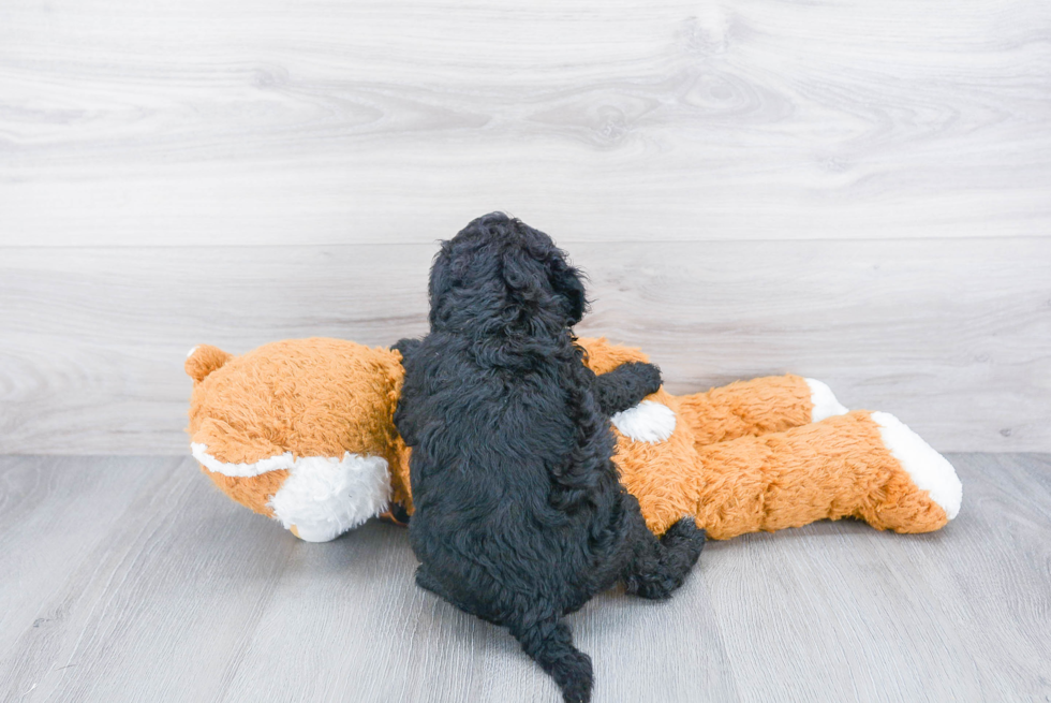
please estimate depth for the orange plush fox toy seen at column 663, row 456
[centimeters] Estimated at 69.2 cm.
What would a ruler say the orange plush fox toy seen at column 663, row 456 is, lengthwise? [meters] About 0.600 m, I think.
